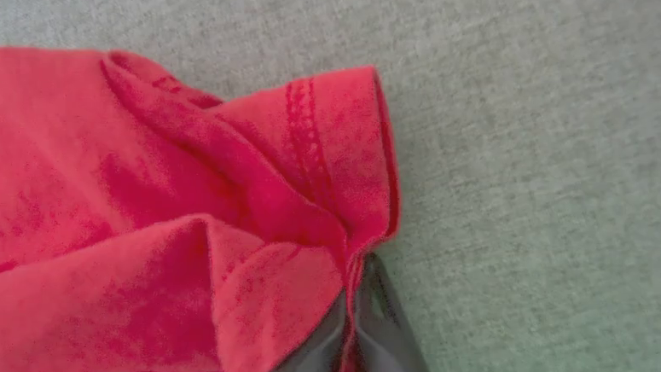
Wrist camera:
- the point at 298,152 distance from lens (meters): 0.10
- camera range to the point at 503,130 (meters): 0.09
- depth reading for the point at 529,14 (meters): 0.10
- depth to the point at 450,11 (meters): 0.10
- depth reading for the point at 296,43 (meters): 0.11
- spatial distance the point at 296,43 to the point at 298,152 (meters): 0.03
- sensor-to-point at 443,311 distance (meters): 0.09
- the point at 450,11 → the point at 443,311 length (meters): 0.07
